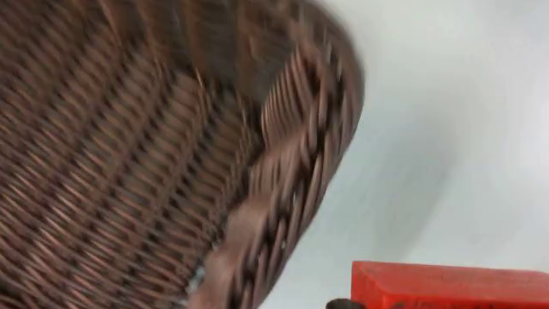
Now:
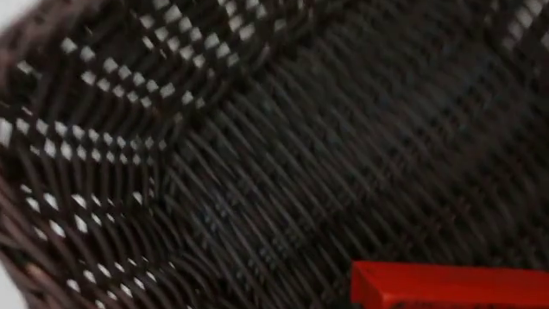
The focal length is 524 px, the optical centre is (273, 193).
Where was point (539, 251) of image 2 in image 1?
[19, 60]
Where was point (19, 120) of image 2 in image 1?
out of view
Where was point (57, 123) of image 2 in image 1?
out of view
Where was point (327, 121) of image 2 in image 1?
out of view
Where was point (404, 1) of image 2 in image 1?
out of view
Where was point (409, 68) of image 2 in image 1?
out of view
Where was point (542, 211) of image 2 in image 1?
[12, 35]
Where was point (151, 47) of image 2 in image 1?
out of view
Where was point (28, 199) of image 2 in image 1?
out of view
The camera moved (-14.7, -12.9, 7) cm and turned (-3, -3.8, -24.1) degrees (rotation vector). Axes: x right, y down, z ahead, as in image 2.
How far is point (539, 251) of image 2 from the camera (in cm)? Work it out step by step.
Same point in image 1: (19, 60)
Lens distortion: small
Corrected for the turn = (19, 60) rotated by (3, 3.8, 24.1) degrees = (136, -50)
Disparity in x = 136 − 539 = -403 px
Pixels from centre = 136 − 273 = -137 px
Depth = (focal length × move right − pixels from centre × move ahead) / disparity = (524 × (-14.7) − (-137) × 7) / (-403) = (-7702.8 − (-959)) / (-403) = -6743.8 / (-403) = 16.7 cm
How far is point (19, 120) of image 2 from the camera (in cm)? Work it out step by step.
Same point in image 1: out of view, so can't triangulate
Depth by eye ≈ 14.6 cm
